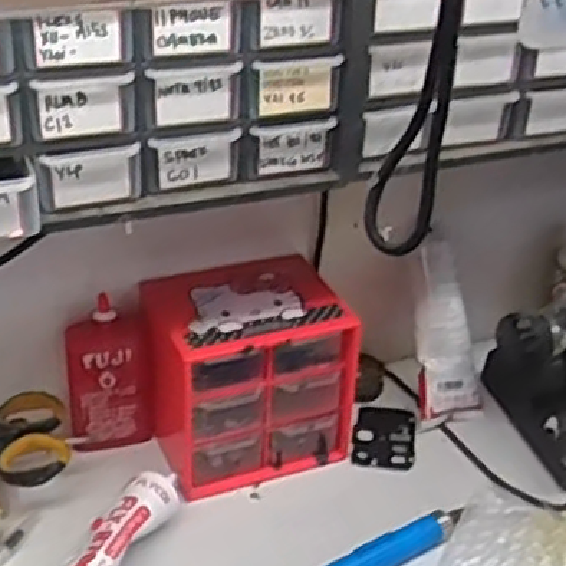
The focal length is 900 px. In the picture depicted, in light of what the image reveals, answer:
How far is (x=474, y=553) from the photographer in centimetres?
56.7

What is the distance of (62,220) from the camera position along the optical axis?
1.477 ft

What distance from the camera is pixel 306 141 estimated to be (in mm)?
487

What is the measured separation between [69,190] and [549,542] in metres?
0.370

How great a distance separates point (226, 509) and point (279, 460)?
0.169 ft

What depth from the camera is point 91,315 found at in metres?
0.601

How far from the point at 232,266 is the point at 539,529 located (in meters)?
0.271

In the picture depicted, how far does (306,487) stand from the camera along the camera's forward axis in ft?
2.057

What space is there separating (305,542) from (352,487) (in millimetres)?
59

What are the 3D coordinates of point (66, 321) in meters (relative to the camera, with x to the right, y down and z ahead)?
(-0.146, 0.026, 0.605)

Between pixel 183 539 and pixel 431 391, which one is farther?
pixel 431 391

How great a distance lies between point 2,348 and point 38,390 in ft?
0.128

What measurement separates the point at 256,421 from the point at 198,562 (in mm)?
99

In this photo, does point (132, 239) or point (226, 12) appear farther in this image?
point (132, 239)

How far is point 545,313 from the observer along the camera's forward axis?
651 mm

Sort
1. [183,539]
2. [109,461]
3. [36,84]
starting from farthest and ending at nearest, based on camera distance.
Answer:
[109,461], [183,539], [36,84]

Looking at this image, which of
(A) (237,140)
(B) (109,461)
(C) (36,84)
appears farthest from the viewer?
(B) (109,461)

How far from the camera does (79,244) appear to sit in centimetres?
58.5

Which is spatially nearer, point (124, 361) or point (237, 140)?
point (237, 140)

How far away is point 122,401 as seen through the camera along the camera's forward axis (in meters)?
0.632

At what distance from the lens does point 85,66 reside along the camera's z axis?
0.421 m

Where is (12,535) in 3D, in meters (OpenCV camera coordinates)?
(-0.170, 0.159, 0.566)

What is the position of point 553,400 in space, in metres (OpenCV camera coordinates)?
(0.202, 0.087, 0.677)
